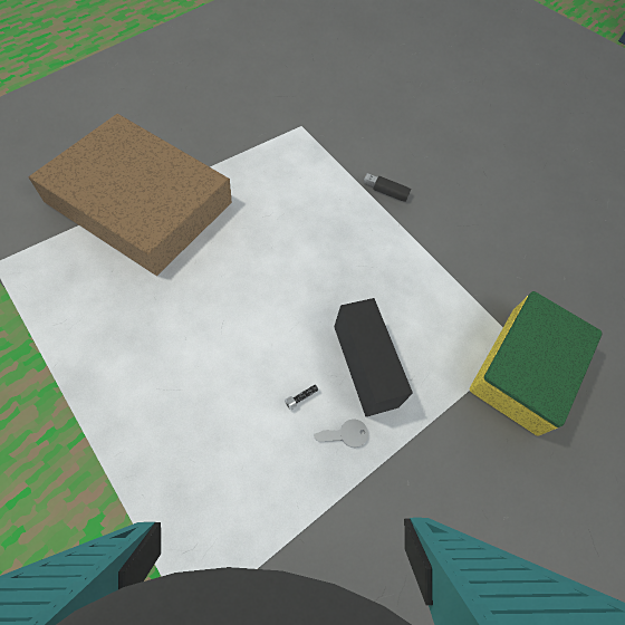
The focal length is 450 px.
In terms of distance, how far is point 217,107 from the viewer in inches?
19.11

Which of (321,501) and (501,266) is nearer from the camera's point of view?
(321,501)

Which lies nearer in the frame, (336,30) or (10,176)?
(10,176)

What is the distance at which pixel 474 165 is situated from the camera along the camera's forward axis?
1.579 feet

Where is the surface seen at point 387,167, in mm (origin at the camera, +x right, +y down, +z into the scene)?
(78, -150, 467)

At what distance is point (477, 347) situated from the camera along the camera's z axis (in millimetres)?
378

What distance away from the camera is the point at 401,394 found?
31.3 centimetres

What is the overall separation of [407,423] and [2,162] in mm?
435

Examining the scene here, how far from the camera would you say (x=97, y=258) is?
1.258 ft

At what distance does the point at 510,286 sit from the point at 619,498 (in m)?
0.185

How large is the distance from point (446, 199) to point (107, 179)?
318 mm

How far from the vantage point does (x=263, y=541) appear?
0.970ft

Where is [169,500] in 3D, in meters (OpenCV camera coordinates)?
(-0.096, 0.126, 0.302)

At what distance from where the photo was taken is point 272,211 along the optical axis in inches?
16.73

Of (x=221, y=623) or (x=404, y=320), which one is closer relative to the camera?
(x=221, y=623)

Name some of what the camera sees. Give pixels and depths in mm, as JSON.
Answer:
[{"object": "sponge", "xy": [537, 364], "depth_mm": 338}, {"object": "box", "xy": [134, 192], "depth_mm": 379}, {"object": "plug", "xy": [387, 186], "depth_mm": 441}, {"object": "key", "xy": [345, 434], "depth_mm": 330}, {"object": "bolt", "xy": [300, 396], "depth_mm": 336}, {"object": "block", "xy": [371, 357], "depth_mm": 324}]

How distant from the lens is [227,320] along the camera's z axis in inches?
14.47

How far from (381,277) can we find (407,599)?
24.3 centimetres
